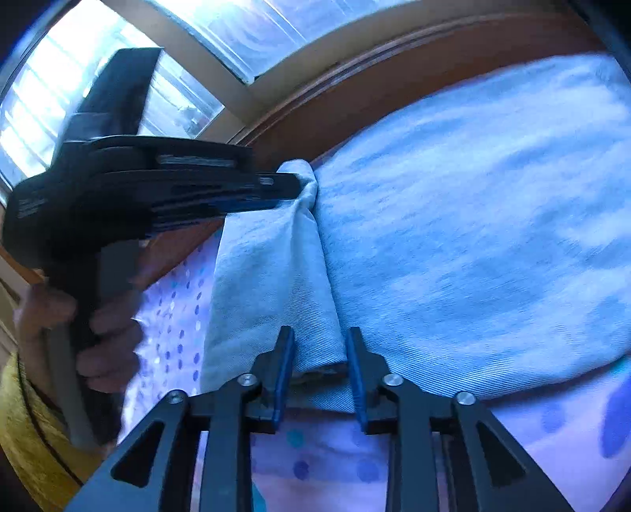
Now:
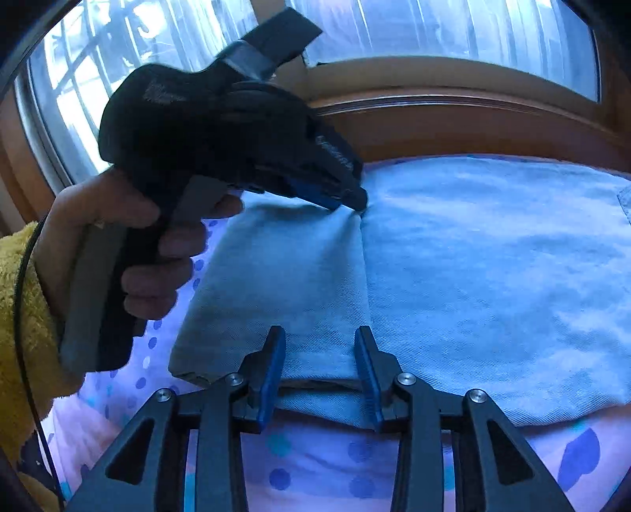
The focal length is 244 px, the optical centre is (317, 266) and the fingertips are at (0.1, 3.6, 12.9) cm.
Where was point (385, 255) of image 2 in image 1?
[353, 233]
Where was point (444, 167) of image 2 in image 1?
[400, 121]
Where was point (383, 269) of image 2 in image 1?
[353, 247]
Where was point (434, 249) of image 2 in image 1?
[401, 210]
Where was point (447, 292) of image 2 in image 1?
[419, 250]
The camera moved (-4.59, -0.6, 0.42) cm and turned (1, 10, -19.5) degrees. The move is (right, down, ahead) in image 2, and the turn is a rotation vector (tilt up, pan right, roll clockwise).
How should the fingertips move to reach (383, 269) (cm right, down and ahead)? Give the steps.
Match in image 1: (353, 247)
Lens distortion: small
With the camera's turn undone = (353, 247) rotated by (-1, -10, 19.5) degrees = (314, 257)
Disparity in x = 314 − 383 = -69 px
Pixels from centre = 314 − 317 = -3 px
Depth = (focal length × move right − pixels from centre × move ahead) / disparity = (244 × (-4.59) − (-3) × 0.42) / (-69) = (-1119.96 − (-1.26)) / (-69) = -1118.7 / (-69) = 16.2 cm
Right of the camera ≈ 4.6 cm
Down from the camera ≈ 0.2 cm
Offset = (right, down, depth) − fingertips = (4.6, 0.2, 16.2) − (0.1, 3.6, 12.9) = (4.5, -3.4, 3.3) cm
If I closed now, would that point be between the fingertips? no
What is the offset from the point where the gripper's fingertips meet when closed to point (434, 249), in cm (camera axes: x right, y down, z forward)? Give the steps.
Match in image 1: (401, 210)
Lens distortion: too large to triangulate
Depth ≈ 15.1 cm
Right of the camera ≈ 8.0 cm
Down from the camera ≈ -1.2 cm
Offset = (right, down, depth) − fingertips = (8.0, -1.2, 15.1) − (0.1, 3.6, 12.9) = (7.9, -4.8, 2.2) cm
If I closed now, would that point be between the fingertips? no
